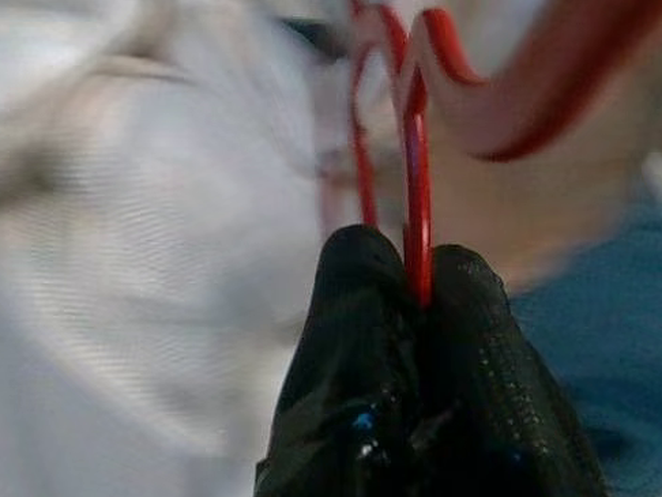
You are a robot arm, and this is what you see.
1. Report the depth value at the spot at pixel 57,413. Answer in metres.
Around 0.188 metres.
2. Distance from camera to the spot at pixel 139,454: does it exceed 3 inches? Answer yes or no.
yes
